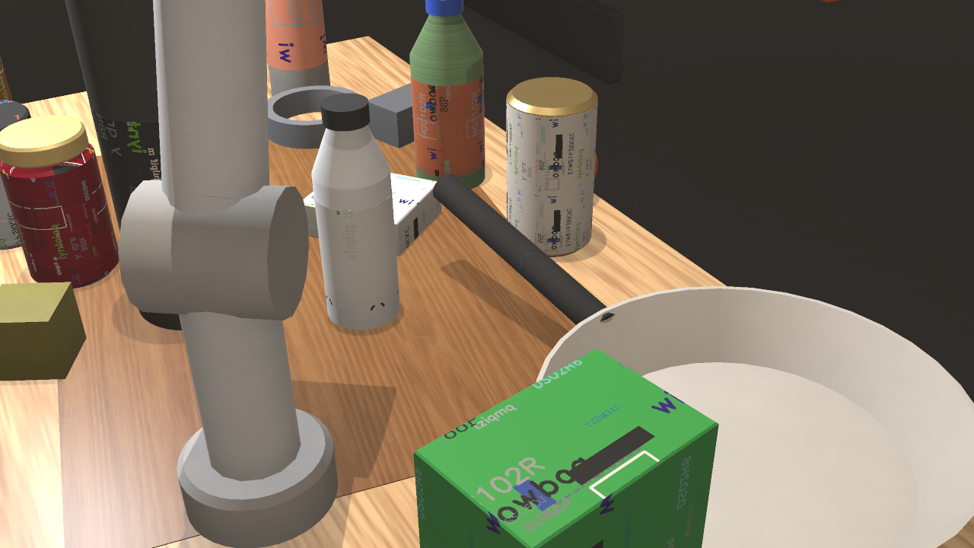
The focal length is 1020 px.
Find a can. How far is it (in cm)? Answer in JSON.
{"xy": [552, 162], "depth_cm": 73.1}
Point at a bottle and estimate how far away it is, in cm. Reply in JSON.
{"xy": [354, 218], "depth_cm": 65.4}
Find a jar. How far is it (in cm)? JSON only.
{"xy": [58, 200], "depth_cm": 70.7}
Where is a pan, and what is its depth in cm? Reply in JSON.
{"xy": [780, 400], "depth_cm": 62.5}
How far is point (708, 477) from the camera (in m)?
0.382
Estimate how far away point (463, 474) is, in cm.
34.8
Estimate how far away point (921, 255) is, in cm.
214.1
